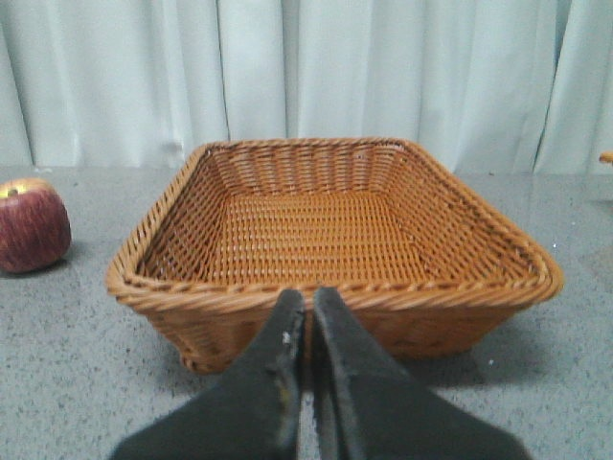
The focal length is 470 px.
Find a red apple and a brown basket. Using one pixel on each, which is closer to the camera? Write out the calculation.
Red apple: at (34, 225), depth ≈ 36.0 cm
Brown basket: at (365, 218), depth ≈ 46.4 cm
Comparison: 36.0 < 46.4
Closer: red apple
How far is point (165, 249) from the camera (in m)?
0.312
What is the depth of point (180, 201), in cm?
37.0
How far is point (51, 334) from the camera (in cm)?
30.5
